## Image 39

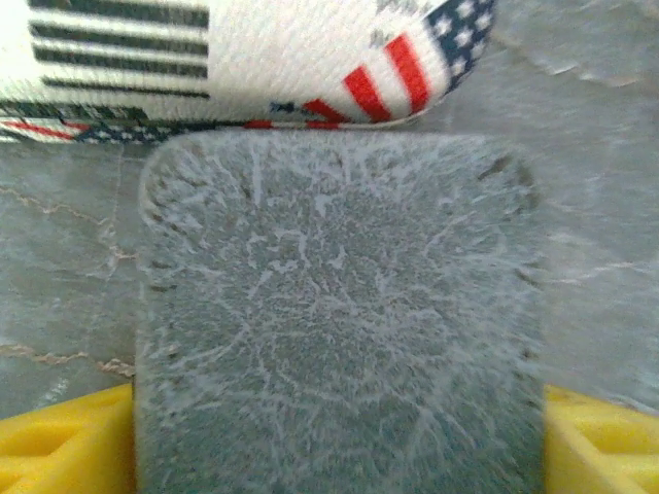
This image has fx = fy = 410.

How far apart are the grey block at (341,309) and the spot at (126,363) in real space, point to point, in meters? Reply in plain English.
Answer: Going straight from the grey block at (341,309) to the spot at (126,363) covers 0.062 m.
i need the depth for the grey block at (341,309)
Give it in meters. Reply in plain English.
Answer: The grey block at (341,309) sits 0.060 m from the camera.
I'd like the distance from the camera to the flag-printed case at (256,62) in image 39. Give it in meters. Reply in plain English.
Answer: From where the picture was taken, the flag-printed case at (256,62) in image 39 is about 0.058 m away.
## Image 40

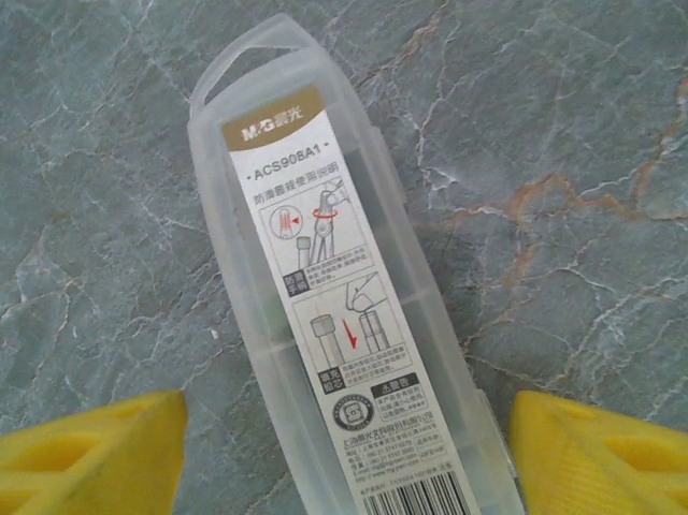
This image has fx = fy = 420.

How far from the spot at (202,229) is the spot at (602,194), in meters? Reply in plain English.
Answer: The segment joining the spot at (602,194) and the spot at (202,229) has a length of 0.104 m.
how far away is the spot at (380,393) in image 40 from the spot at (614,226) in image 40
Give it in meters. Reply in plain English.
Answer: The 3D distance between the spot at (614,226) in image 40 and the spot at (380,393) in image 40 comes to 0.069 m.
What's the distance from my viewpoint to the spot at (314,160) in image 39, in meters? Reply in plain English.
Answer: Looking through the camera, the spot at (314,160) in image 39 is about 0.060 m away.
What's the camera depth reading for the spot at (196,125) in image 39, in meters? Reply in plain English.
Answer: From where the picture was taken, the spot at (196,125) in image 39 is about 0.068 m away.
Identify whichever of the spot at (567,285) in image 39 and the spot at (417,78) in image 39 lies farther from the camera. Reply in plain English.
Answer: Looking at the spot at (567,285) in image 39 and the spot at (417,78) in image 39, the one further back is the spot at (567,285) in image 39.
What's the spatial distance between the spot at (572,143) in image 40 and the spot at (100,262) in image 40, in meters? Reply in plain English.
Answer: The spot at (100,262) in image 40 lies at a distance from the spot at (572,143) in image 40 of about 0.132 m.
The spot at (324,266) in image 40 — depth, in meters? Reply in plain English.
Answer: Seen from the camera, the spot at (324,266) in image 40 lies at a depth of 0.091 m.
